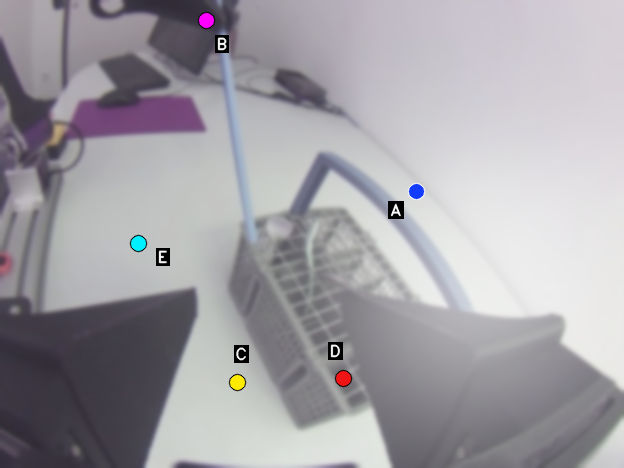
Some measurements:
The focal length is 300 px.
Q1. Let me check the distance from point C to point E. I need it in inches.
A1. 9.4 inches

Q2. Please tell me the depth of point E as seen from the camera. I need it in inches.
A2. 14.5 inches

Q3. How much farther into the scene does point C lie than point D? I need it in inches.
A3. 2.9 inches

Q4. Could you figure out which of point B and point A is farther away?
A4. Point A

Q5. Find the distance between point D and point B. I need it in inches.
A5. 10.4 inches

